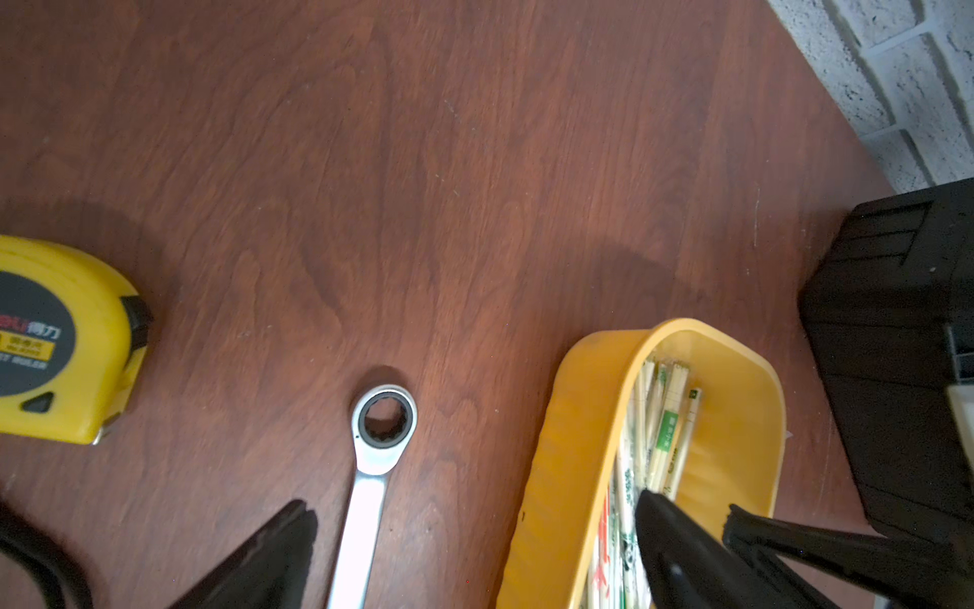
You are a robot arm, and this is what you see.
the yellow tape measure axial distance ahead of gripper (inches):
1.0
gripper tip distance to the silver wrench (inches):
3.3
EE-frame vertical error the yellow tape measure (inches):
up by 1.1
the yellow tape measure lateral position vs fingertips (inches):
left by 4.9
